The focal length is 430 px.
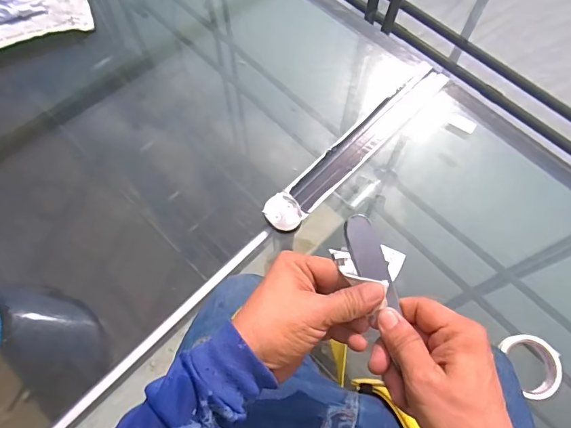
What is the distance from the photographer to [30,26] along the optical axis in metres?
1.008

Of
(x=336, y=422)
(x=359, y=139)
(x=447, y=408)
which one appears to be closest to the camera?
(x=447, y=408)

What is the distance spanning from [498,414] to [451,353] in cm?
4.6

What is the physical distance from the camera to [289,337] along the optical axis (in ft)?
0.998

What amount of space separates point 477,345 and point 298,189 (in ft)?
1.838

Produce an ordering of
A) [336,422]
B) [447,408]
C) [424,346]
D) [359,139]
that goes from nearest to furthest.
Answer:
[447,408]
[424,346]
[336,422]
[359,139]

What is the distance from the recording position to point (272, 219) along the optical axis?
0.791m

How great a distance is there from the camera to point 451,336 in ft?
1.012

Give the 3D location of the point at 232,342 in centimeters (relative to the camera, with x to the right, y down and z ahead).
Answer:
(-3.7, 8.9, 30.1)

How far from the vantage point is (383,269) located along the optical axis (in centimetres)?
34.9

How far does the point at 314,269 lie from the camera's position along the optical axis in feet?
1.131

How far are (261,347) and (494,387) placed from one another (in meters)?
0.160

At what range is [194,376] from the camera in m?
0.295

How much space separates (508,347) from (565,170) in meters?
0.496

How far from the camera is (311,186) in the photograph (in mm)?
834

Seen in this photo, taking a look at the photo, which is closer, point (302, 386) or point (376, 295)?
point (376, 295)

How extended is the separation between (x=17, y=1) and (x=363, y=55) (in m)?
1.792

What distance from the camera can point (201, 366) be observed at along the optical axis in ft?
0.973

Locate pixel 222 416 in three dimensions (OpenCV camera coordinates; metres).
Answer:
(-0.043, 0.139, 0.298)

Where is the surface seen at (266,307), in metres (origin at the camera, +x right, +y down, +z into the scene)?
(-0.014, 0.068, 0.314)

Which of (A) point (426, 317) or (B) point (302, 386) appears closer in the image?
(A) point (426, 317)

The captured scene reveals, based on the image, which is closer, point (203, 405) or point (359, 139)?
point (203, 405)

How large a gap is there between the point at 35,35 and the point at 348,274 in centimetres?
97.7
